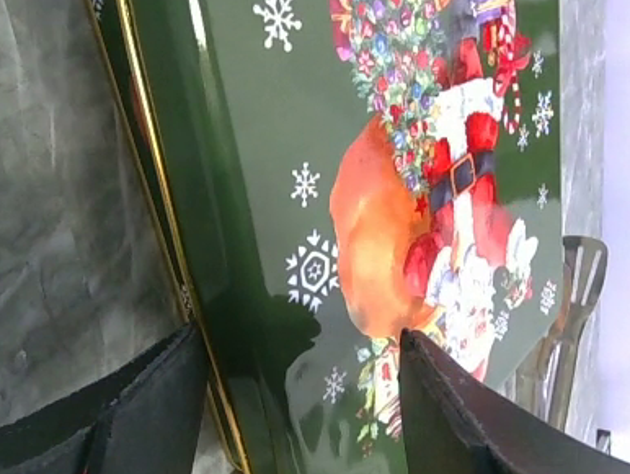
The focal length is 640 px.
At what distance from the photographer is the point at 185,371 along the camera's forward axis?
0.414 feet

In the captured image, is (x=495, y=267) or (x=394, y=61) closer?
(x=394, y=61)

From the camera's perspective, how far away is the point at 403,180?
0.531 ft

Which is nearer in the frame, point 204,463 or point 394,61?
point 394,61

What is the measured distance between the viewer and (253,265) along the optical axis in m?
0.13

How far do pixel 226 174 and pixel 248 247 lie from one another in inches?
0.61

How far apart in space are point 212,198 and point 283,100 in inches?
0.94

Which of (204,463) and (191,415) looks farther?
(204,463)

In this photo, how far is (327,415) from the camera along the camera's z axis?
15.0 centimetres

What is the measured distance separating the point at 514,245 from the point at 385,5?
106 millimetres

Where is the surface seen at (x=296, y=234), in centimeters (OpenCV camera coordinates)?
(-0.4, 0.0, 13.4)

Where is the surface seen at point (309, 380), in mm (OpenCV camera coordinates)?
(-1, 32, 144)

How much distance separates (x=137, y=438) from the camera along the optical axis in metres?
0.10

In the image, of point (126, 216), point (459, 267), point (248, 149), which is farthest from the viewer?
point (459, 267)

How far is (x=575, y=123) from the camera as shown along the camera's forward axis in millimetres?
542

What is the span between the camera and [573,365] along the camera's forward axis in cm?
51.7

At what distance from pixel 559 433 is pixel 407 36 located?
0.342ft

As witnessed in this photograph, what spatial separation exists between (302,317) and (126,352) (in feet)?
0.19

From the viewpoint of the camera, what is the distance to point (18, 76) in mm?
142

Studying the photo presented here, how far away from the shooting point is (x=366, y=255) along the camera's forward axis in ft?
0.50

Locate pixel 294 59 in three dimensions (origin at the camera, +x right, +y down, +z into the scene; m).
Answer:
(-0.004, -0.035, 0.128)

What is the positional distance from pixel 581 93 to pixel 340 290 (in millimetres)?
486

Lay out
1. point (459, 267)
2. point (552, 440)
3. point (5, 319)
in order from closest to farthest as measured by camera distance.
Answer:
point (552, 440), point (5, 319), point (459, 267)
